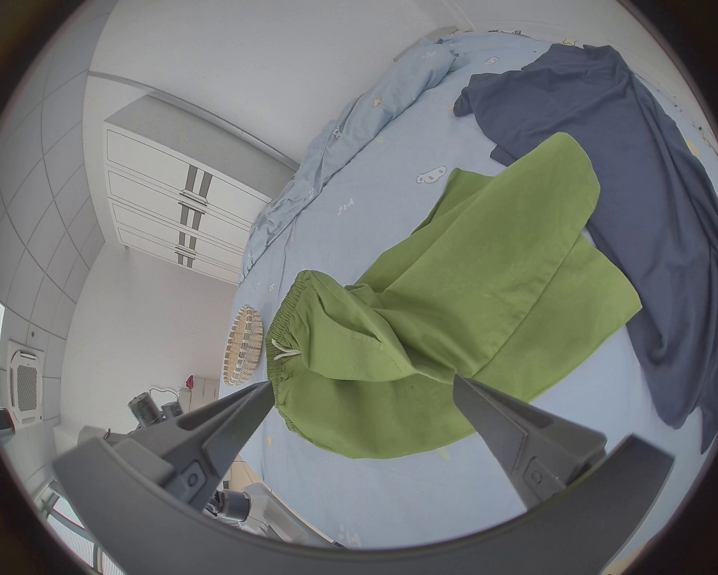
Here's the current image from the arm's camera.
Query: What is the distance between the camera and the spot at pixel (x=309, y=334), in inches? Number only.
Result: 11.0
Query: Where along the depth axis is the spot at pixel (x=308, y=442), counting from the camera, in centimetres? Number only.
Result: 28.4
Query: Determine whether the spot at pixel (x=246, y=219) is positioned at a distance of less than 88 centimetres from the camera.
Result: Nope
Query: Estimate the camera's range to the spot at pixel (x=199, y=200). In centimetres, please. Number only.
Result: 114.9
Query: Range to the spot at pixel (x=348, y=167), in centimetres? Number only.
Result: 52.4
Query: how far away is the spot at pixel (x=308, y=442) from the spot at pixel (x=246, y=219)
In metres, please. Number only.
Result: 1.617
